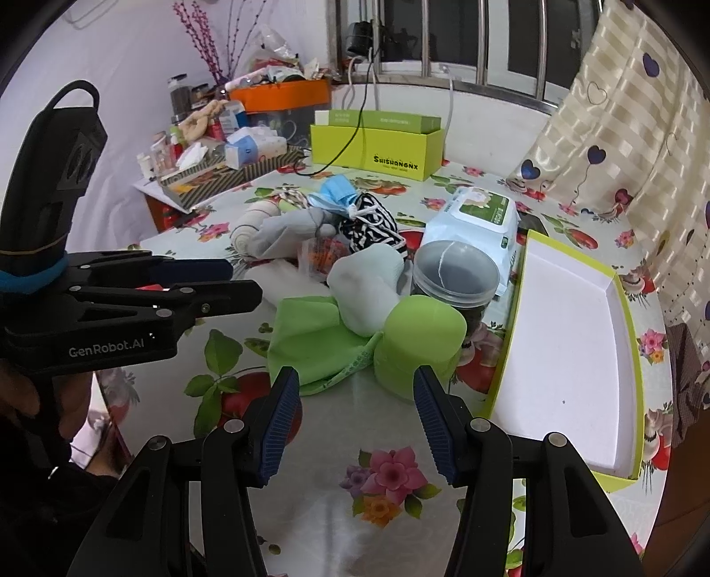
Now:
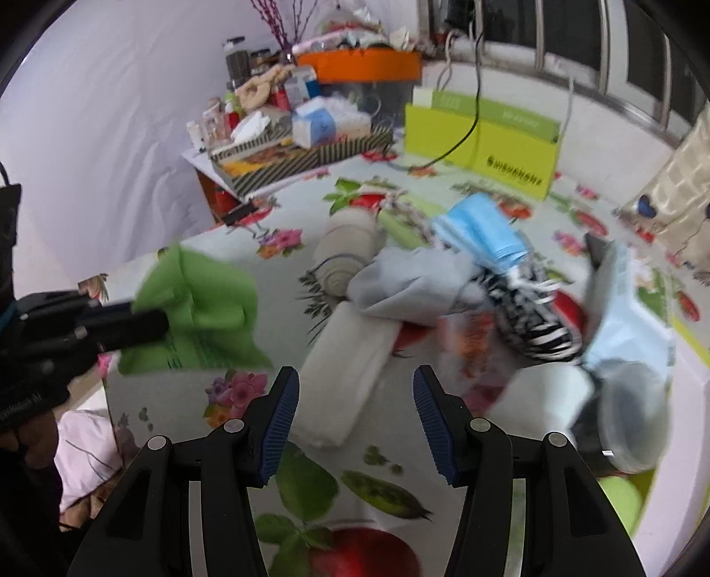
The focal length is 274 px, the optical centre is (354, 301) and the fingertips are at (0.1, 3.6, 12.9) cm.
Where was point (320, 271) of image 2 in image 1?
[234, 235]
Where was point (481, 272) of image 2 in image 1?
[334, 217]
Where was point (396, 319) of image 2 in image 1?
[278, 255]
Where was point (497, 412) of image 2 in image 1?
[332, 292]
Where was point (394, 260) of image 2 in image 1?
[272, 221]
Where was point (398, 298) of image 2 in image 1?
[276, 243]
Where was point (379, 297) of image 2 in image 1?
[266, 246]
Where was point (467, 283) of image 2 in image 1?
[322, 224]
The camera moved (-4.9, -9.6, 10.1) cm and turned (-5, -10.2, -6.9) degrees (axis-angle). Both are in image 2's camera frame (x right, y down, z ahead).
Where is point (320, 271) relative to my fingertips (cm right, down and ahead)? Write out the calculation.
In image 1: (234, 235)
Lens distortion: too large to triangulate
Depth ≈ 20.4 cm
Right of the camera = (x - centre x) × depth / focal length = (320 - 354) × 20.4 / 274 = -2.5 cm
Down from the camera = (y - centre y) × depth / focal length = (271 - 301) × 20.4 / 274 = -2.2 cm
From the fingertips = (right, down, depth) - fingertips = (-2.5, -2.2, 20.4) - (0.1, 3.6, 12.9) = (-2.6, -5.8, 7.5) cm
Between the fingers? no
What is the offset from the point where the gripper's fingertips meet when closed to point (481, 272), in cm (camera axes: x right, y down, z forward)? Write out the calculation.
In image 1: (334, 217)
Lens distortion: too large to triangulate
Depth ≈ 17.6 cm
Right of the camera ≈ 8.9 cm
Down from the camera ≈ -2.0 cm
From the fingertips = (right, down, depth) - fingertips = (8.9, -2.0, 17.6) - (0.1, 3.6, 12.9) = (8.8, -5.6, 4.7) cm
Between the fingers? no
